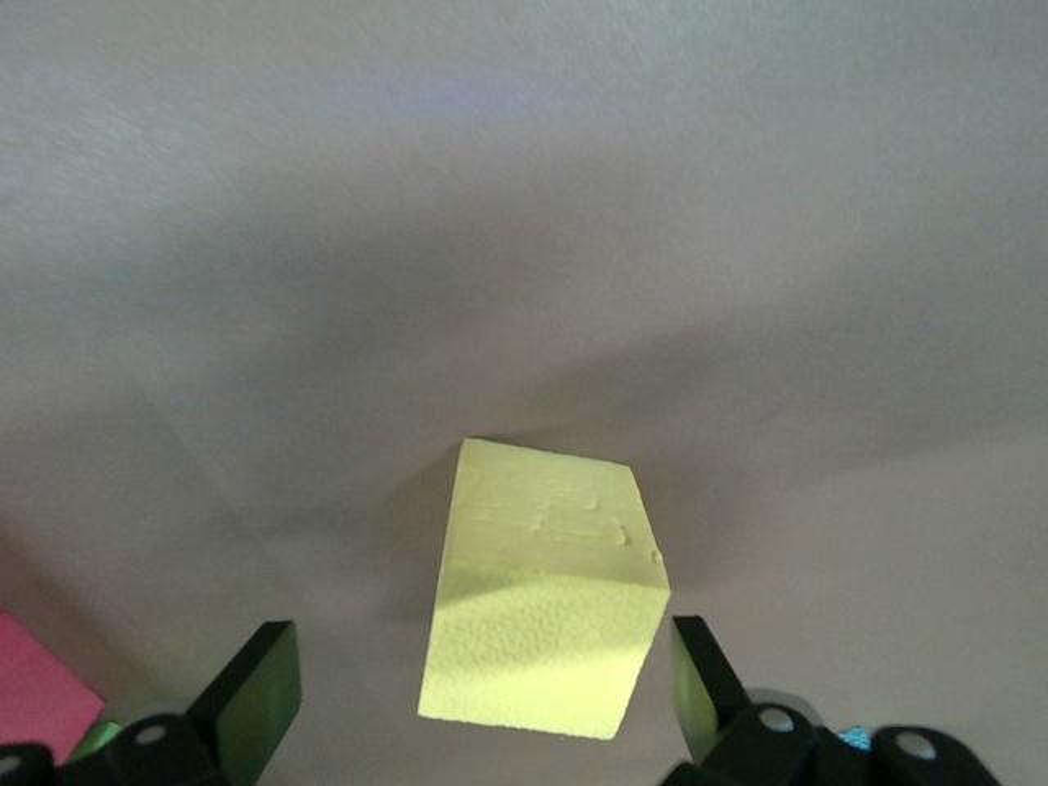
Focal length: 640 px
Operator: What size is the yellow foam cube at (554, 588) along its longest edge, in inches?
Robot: Roughly 3.3 in.
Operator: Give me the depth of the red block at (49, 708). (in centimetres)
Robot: The depth is 25.4 cm.
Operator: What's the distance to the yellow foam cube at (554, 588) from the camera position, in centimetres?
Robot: 16.1 cm.
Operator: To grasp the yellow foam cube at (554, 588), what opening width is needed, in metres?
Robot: About 0.058 m, judging by the image.
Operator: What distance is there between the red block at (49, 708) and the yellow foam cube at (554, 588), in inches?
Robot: About 9.2 in apart.
